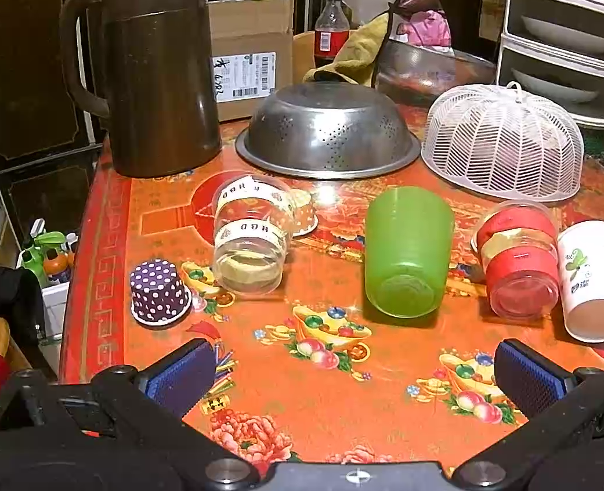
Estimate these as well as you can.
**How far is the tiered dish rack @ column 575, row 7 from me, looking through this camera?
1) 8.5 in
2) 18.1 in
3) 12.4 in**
2

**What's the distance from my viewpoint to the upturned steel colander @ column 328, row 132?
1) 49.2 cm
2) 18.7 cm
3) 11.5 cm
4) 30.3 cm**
1

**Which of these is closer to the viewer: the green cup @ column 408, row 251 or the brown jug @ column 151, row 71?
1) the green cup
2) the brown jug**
1

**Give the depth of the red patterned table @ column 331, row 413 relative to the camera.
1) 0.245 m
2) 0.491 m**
1

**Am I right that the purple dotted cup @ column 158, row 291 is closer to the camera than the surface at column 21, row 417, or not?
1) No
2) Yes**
1

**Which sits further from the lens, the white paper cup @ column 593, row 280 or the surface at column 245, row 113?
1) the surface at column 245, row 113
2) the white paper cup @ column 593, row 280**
1

